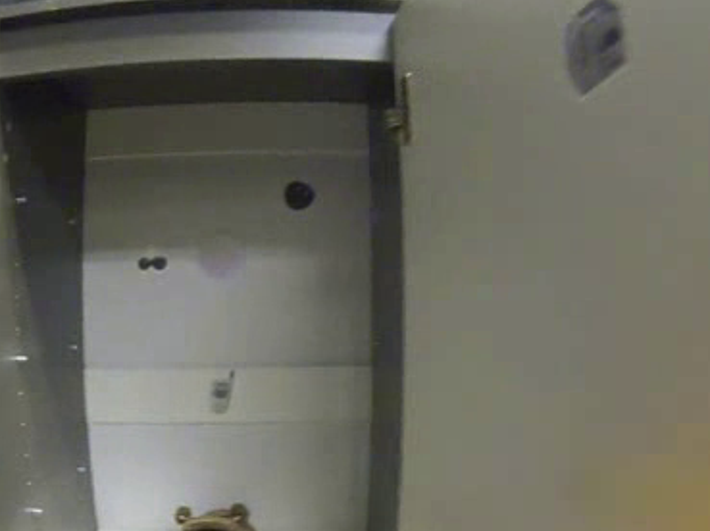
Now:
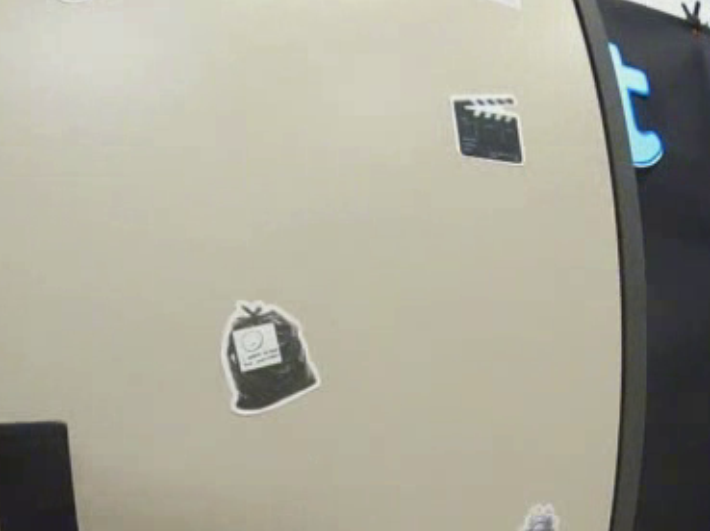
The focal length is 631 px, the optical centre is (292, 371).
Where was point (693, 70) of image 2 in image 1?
hidden
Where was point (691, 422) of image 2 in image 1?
hidden
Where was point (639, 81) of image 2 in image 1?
hidden
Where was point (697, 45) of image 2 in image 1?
hidden
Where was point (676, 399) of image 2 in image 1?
hidden
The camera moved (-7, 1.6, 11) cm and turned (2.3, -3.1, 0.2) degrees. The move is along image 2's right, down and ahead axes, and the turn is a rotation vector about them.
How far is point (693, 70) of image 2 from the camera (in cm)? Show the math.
Same point in image 1: hidden, so can't triangulate
Estimated depth ≈ 101.2 cm
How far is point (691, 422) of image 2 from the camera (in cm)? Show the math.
Same point in image 1: hidden, so can't triangulate
Estimated depth ≈ 104.9 cm
